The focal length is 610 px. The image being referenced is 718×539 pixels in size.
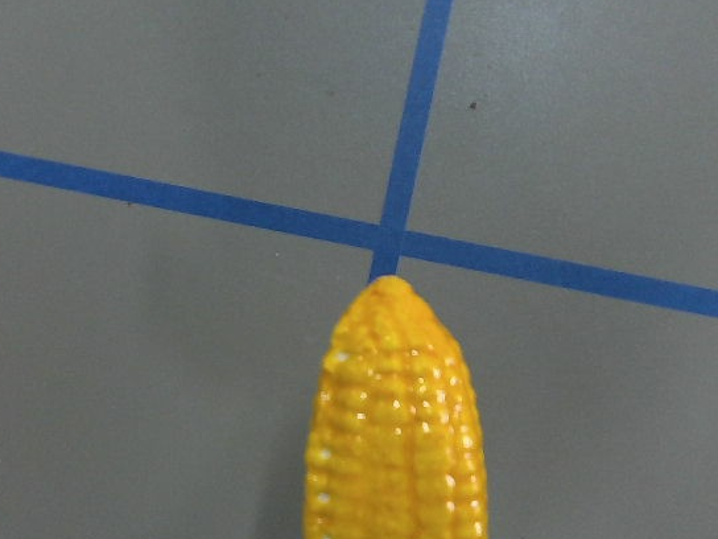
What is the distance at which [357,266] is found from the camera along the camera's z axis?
236 millimetres

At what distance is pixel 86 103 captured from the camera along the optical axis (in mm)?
239

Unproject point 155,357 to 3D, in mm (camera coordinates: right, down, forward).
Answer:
(-80, 34, 235)

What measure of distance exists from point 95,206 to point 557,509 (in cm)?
21.4

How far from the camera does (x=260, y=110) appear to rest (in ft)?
0.783

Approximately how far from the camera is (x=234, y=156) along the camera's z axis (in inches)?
9.37

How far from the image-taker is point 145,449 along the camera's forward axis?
23.4 cm

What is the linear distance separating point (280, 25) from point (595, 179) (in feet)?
0.447

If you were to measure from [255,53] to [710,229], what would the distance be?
0.188 metres

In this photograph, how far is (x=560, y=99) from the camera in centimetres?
23.9

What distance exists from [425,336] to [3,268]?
7.32 inches

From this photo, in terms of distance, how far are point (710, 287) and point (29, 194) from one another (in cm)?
26.7

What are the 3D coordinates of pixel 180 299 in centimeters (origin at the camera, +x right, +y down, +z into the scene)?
(-7.0, 1.2, 23.6)

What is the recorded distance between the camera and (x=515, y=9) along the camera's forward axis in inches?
9.45

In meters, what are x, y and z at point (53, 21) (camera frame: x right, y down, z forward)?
(-0.122, -0.099, 0.240)

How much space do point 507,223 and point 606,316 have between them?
51 millimetres

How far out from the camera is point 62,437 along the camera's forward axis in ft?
0.767

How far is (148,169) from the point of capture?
0.238m
